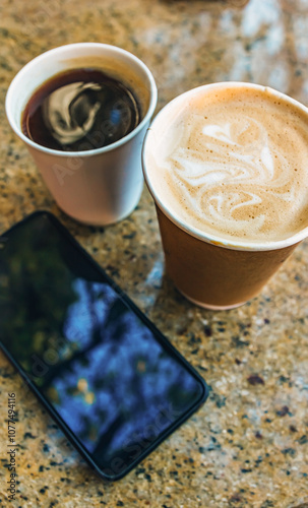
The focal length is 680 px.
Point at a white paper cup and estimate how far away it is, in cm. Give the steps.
Location: (93, 167)
Edges: (74, 45), (103, 224)
Size in the image = √((103 - 74)² + (224 - 45)²) = 181 px
Physical size ≈ 9.9 cm
Depth = focal length × physical size / size in the image = 680 × 9.9 / 181 = 37.2 cm
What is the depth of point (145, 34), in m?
0.49
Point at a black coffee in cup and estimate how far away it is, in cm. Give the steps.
Location: (80, 111)
Edges: (21, 119), (138, 104)
Size in the image = √((138 - 21)² + (119 - 104)²) = 118 px
Physical size ≈ 6.5 cm
Depth = focal length × physical size / size in the image = 680 × 6.5 / 118 = 37.5 cm
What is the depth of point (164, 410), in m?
0.35
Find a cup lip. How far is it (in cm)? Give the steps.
Location: (76, 48)
Edges: (5, 107), (156, 90)
Size in the image = √((156 - 5)² + (107 - 90)²) = 152 px
Physical size ≈ 8.0 cm
Depth = focal length × physical size / size in the image = 680 × 8.0 / 152 = 35.8 cm
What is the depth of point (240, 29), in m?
0.49
